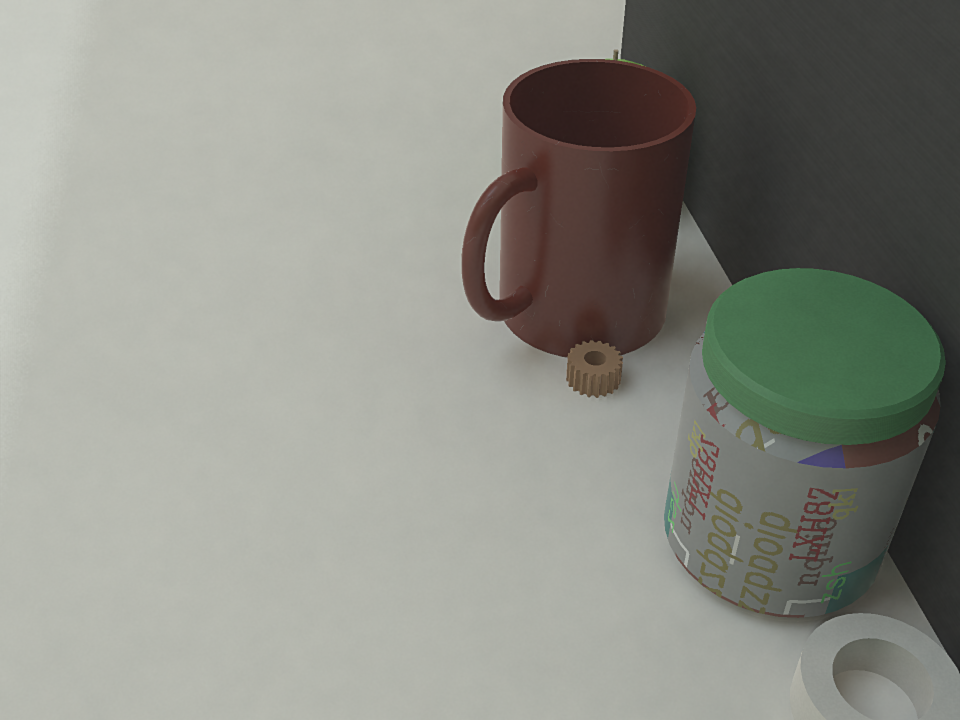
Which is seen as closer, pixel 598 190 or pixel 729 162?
pixel 598 190

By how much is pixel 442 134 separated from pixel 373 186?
0.229 ft

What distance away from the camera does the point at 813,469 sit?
0.339 metres

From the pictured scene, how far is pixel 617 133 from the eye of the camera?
0.511 meters

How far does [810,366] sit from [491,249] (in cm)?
25.4

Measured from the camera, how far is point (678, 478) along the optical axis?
15.47 inches

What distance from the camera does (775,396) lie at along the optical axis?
1.094ft

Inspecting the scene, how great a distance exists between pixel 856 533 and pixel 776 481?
38 millimetres

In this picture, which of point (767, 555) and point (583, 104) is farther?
point (583, 104)

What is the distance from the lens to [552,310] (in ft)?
1.605

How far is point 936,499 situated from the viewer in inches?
14.93

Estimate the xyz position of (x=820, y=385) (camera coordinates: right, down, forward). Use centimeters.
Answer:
(10.5, 0.8, 33.6)

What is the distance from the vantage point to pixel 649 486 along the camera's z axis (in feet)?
1.456

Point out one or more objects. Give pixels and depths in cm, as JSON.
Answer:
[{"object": "jar", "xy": [800, 439], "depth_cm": 33.9}]

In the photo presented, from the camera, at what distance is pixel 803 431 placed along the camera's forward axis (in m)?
0.335

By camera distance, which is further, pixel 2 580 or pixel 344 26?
pixel 344 26

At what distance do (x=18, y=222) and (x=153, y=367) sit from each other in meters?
0.155

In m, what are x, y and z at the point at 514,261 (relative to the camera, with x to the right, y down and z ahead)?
(0.016, -0.045, 0.490)
